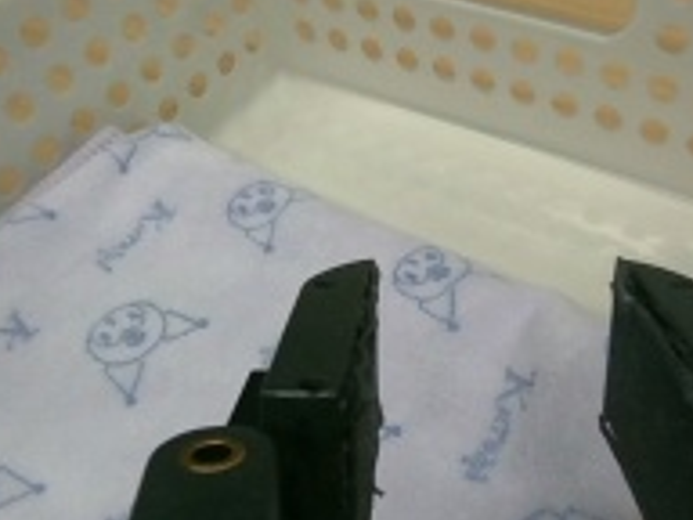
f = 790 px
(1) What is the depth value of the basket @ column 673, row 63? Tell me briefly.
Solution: 21.1 centimetres.
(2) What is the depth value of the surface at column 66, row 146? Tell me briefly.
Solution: 24.9 centimetres.
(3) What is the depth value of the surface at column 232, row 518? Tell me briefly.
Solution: 6.2 centimetres.
